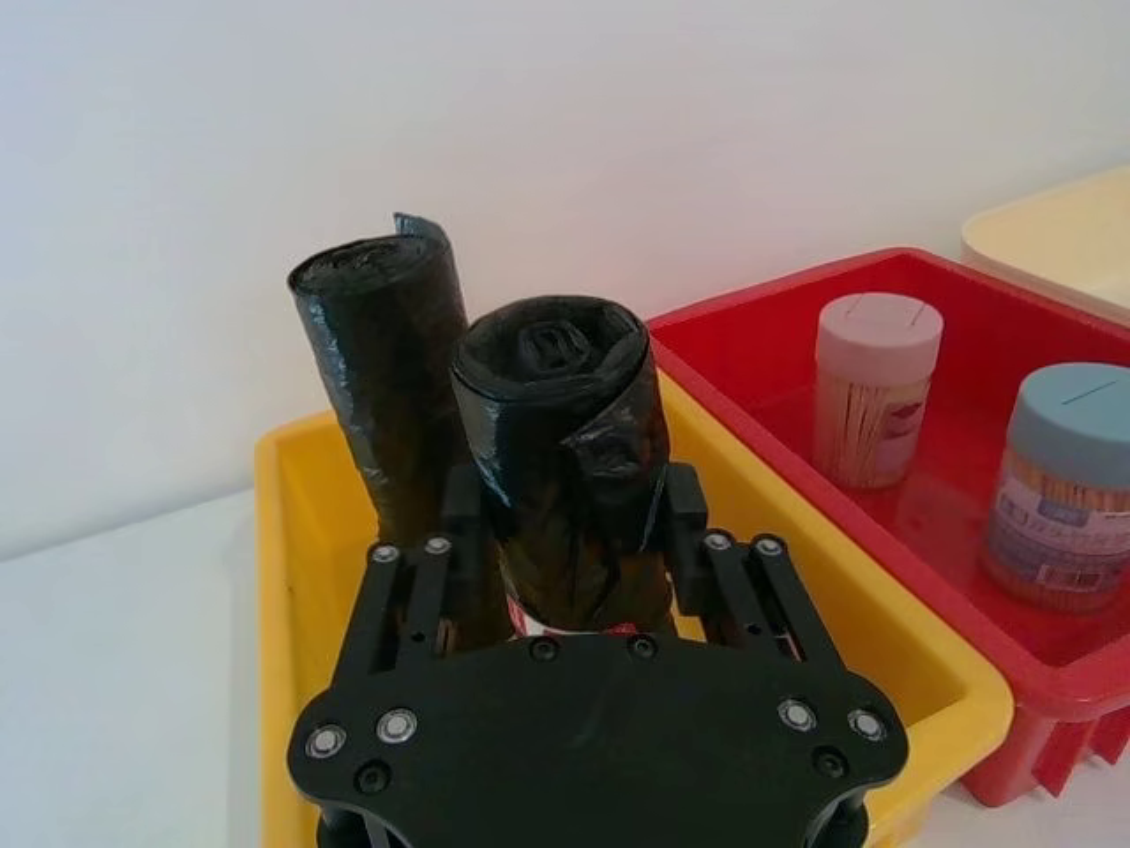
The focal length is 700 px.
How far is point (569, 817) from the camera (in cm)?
9.1
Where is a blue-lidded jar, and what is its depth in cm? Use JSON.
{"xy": [1062, 488], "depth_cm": 25.2}
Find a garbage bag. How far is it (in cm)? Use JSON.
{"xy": [564, 440], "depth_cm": 15.6}
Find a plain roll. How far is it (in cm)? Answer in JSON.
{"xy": [380, 380], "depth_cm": 21.4}
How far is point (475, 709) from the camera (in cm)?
10.6
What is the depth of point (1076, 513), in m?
0.253
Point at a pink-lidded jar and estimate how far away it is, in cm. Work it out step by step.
Pixel: (878, 389)
Opposite edges: (854, 488), (886, 294)
Apparent size = √((886 - 854)² + (488 - 294)²) = 197 px
Physical size ≈ 9.8 cm
Depth = focal length × physical size / apparent size = 700 × 9.8 / 197 = 34.8 cm
